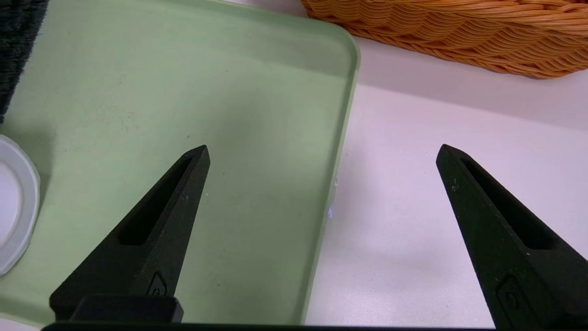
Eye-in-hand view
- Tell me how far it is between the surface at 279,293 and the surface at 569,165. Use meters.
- 0.241 meters
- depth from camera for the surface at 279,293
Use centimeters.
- 20.2 centimeters
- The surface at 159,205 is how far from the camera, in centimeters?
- 8.5 centimeters
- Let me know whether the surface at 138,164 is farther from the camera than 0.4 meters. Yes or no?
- no
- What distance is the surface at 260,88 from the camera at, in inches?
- 9.6 inches
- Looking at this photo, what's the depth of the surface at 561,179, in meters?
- 0.226 meters
